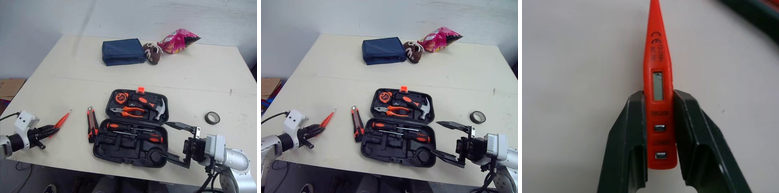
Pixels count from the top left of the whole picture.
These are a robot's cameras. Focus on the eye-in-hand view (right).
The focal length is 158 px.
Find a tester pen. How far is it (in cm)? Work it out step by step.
Position in the image: (658, 60)
Endpoints: (644, 85), (673, 84)
Apparent size = sqrt((673 - 644)^2 + (85 - 84)^2) = 29 px
True size: about 1.6 cm
Distance from the camera = focal length * true size / apparent size = 158 * 1.6 / 29 = 8.7 cm
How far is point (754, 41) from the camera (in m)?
0.133
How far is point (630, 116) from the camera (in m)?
0.066
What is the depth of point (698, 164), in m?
0.062
